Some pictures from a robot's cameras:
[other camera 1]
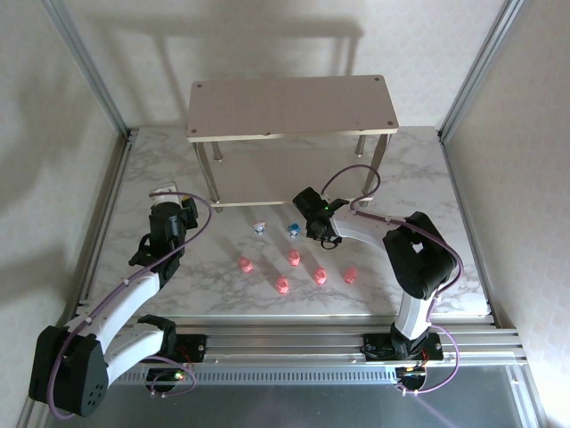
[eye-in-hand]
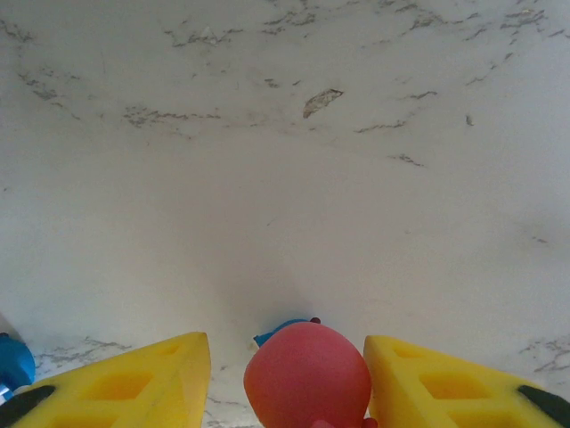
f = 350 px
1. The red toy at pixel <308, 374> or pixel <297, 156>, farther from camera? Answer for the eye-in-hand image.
pixel <297, 156>
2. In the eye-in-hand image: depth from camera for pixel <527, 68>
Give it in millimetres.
113
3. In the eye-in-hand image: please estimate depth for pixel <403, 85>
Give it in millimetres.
113
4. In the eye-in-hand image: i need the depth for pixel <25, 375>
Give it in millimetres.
105
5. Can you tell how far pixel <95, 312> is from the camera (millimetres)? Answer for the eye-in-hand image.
113
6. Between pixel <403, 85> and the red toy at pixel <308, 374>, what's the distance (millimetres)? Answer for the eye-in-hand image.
92
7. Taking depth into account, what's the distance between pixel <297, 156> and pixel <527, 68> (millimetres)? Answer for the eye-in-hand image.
80
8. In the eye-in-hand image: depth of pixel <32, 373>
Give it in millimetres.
108
